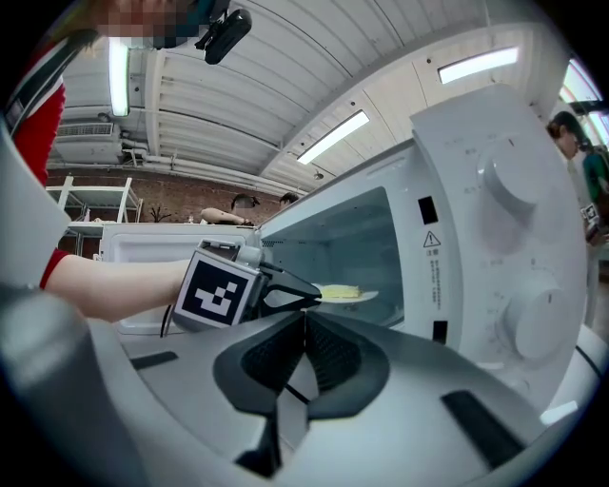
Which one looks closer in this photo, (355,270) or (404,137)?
(355,270)

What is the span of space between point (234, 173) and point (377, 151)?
228.1cm

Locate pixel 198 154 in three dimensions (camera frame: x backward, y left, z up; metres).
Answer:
(-1.596, 1.533, 1.255)

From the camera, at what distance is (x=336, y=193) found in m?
0.136

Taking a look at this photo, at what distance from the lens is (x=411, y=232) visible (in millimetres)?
85

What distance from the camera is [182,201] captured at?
1539 millimetres

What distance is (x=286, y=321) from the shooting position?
8.8 cm

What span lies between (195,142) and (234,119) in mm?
652

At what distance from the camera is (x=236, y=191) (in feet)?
6.939

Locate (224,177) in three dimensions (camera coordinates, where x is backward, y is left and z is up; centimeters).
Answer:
(-184.8, 119.1, 94.7)

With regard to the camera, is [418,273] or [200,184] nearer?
[418,273]

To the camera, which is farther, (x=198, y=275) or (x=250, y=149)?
(x=250, y=149)

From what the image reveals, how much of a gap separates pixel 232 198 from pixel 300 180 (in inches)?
53.08

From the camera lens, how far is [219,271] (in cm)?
9.1

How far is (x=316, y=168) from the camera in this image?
241.6 cm

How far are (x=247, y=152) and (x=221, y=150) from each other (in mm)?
384

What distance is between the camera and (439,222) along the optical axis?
7.1 centimetres
